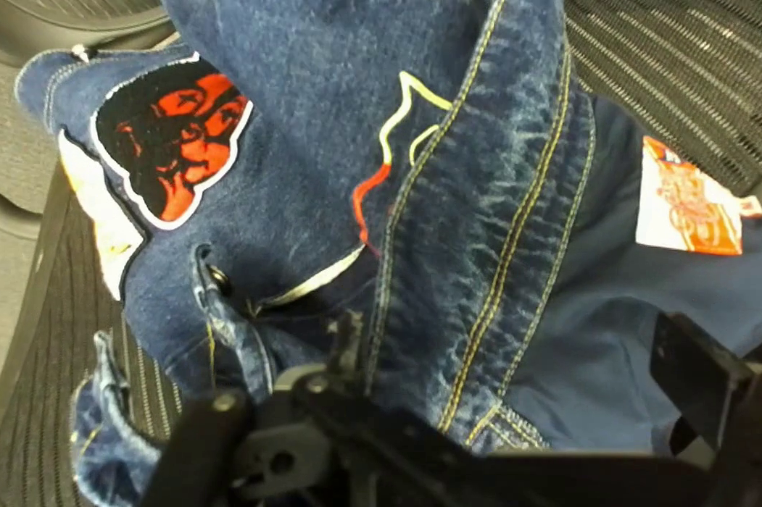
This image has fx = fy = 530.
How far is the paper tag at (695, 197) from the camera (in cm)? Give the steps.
True size ≈ 4.7 cm
Edge pixels: (640, 190), (761, 207)
Size in pixels = √((761 − 640)² + (207 − 190)²) = 122 px
Depth = focal length × true size ÷ size in pixels = 530 × 4.7 ÷ 122 = 20.4 cm
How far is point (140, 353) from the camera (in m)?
0.33
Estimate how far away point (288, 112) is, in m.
0.21
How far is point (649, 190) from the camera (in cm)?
21.7
